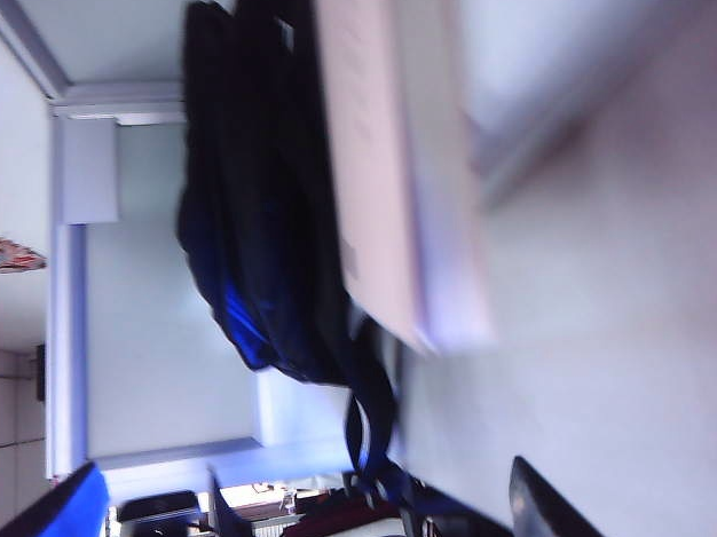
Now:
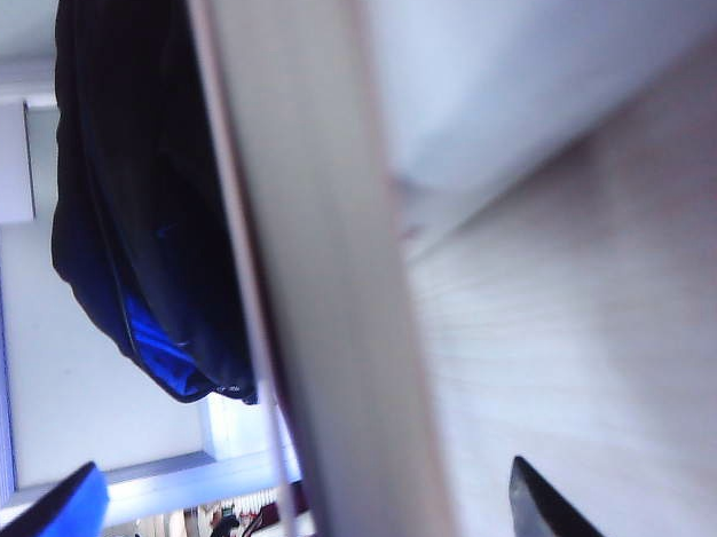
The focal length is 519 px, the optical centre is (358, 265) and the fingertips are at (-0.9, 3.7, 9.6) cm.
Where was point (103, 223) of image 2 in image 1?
[220, 202]
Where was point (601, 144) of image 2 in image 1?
[595, 127]
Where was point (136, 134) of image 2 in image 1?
[257, 131]
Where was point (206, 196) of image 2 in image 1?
[303, 182]
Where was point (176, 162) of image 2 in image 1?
[284, 154]
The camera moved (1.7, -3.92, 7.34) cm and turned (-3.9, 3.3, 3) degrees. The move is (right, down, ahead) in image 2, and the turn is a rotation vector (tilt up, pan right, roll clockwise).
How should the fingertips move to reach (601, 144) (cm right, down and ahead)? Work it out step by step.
In image 1: (595, 127)
Lens distortion: small
With the camera's turn undone = (595, 127) rotated by (3.9, -3.3, -3) degrees = (556, 81)
Parallax in y = 81 − 144 = -63 px
Pixels from centre = 81 − 265 = -184 px
Depth = (focal length × move down − pixels from centre × move ahead) / parallax = (519 × (-3.92) − (-184) × 7.34) / (-63) = (-2034.48 − (-1350.56)) / (-63) = -683.92 / (-63) = 10.9 cm
Right of the camera = (x − centre x) × depth / focal length = (601 − 358) × 10.9 / 519 = 5.1 cm
Down from the camera = (y − centre y) × depth / focal length = (144 − 265) × 10.9 / 519 = -2.5 cm
From the fingertips = (right, down, depth) − fingertips = (5.1, -2.5, 10.9) − (-0.9, 3.7, 9.6) = (6.0, -6.2, 1.3) cm
Would the fingertips close on that exact spot? no
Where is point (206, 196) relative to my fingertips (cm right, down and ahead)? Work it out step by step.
In image 1: (303, 182)
Lens distortion: small
With the camera's turn undone = (303, 182) rotated by (3.9, -3.3, -3) degrees = (266, 148)
Parallax in x = 266 − 206 = 60 px
Pixels from centre = 266 − 358 = -92 px
Depth = (focal length × move right − pixels from centre × move ahead) / parallax = (519 × 1.7 − (-92) × 7.34) / 60 = (882.3 − (-675.28)) / 60 = 1557.58 / 60 = 26.0 cm
Right of the camera = (x − centre x) × depth / focal length = (206 − 358) × 26.0 / 519 = -7.6 cm
Down from the camera = (y − centre y) × depth / focal length = (196 − 265) × 26.0 / 519 = -3.5 cm
From the fingertips = (right, down, depth) − fingertips = (-7.6, -3.5, 26.0) − (-0.9, 3.7, 9.6) = (-6.7, -7.2, 16.4) cm
Would the fingertips close on that exact spot? no
